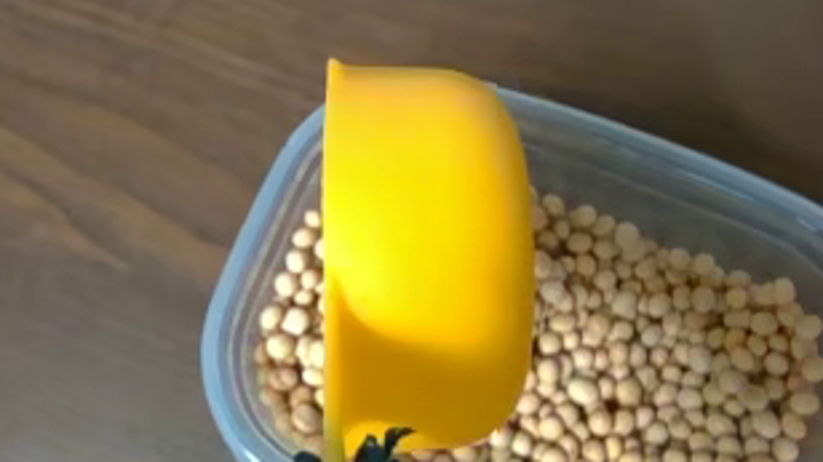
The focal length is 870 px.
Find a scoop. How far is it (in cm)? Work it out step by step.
Location: (423, 172)
Edge pixels: (325, 287), (534, 288)
Size in the image = √((534 − 325)² + (288 − 287)²) = 209 px
Physical size ≈ 2.9 cm
Distance = focal length × physical size ÷ size in the image = 870 × 2.9 ÷ 209 = 12.1 cm
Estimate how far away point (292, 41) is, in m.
0.32
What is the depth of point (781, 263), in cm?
22.0
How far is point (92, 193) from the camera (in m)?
0.31
